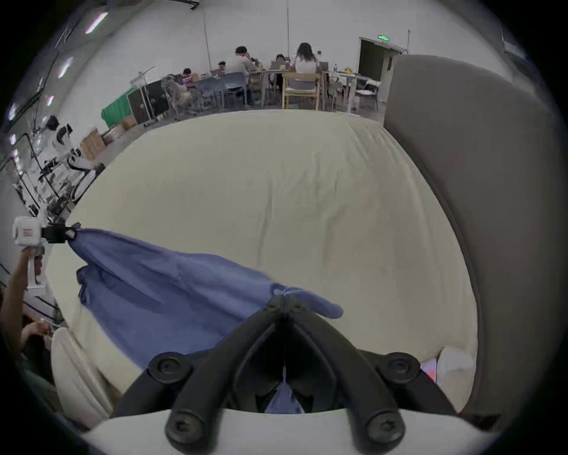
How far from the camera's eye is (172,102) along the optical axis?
2438mm

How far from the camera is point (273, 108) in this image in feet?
8.768

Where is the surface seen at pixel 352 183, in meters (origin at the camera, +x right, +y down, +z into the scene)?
(0.201, -0.131, 0.458)

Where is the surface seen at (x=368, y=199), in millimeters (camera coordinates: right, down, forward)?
(228, -76, 417)

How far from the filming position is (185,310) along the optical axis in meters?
0.215

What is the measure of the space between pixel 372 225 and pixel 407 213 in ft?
0.468

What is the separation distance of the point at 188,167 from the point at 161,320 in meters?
0.534

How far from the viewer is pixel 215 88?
2216 millimetres

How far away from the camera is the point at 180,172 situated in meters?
0.531

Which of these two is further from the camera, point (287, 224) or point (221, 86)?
point (221, 86)

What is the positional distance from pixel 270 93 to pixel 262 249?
4.017 meters

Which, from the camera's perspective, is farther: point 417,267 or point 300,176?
point 300,176

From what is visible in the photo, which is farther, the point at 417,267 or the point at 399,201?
the point at 399,201

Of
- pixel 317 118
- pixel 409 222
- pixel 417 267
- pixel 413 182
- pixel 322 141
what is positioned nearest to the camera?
pixel 417 267

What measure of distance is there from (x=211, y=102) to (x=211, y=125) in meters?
3.195

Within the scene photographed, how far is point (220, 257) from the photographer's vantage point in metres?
0.327

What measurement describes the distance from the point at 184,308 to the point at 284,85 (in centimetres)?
290.5

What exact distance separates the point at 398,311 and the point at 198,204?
21.20 inches

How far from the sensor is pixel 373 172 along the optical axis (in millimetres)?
492

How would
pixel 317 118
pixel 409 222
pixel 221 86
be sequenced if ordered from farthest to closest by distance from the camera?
pixel 221 86 > pixel 317 118 > pixel 409 222

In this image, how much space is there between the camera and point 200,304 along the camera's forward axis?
0.795 feet

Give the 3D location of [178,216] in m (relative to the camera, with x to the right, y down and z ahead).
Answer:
(-0.289, -0.032, 0.402)

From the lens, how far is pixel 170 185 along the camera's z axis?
19.19 inches
